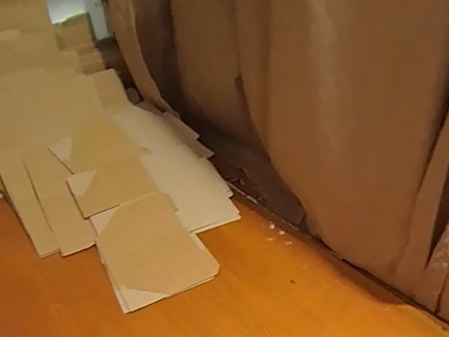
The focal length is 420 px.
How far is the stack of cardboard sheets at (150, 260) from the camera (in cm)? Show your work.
Opposite edges: (118, 302), (217, 262)
Real size ~ 22.4 cm
Apparent size = sqrt((217 - 118)**2 + (302 - 262)**2) = 107 px
Distance = focal length * real size / apparent size = 420 * 22.4 / 107 = 87.9 cm
